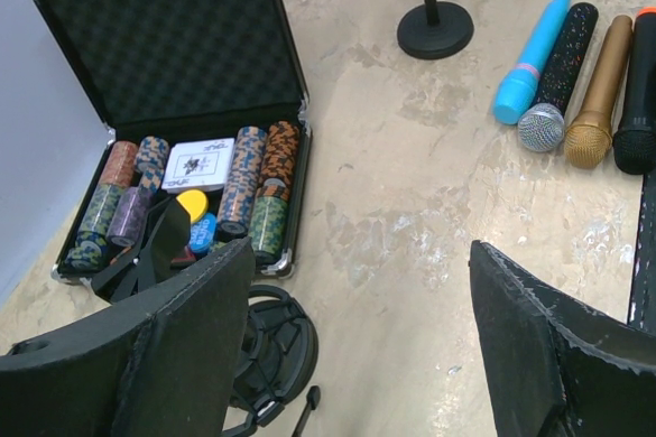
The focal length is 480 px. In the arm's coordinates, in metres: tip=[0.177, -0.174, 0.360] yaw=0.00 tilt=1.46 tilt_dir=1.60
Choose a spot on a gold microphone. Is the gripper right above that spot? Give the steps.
Gold microphone: pixel (588, 131)
Where the gripper would land: (463, 420)
Offset right in the image ~ 0.161 m
Offset up in the image ~ 0.264 m
Image right, in the arm's axes = (cos(yaw), sin(yaw)) = (cos(0.00), sin(0.00)) = (1.000, 0.000)
Image up, in the arm's axes = (-sin(yaw), cos(yaw)) = (0.000, 1.000)
Move = offset right * image right + offset up * image up = 0.161 * (1.000, 0.000) + 0.264 * (0.000, 1.000) = (0.161, 0.264) m
Target = tip + move = (0.177, -0.174) + (0.161, 0.264) = (0.338, 0.090) m
Distance to move = sqrt(0.161**2 + 0.264**2) = 0.309 m
Lined up (within 0.02 m)? 0.309 >= 0.02, so no
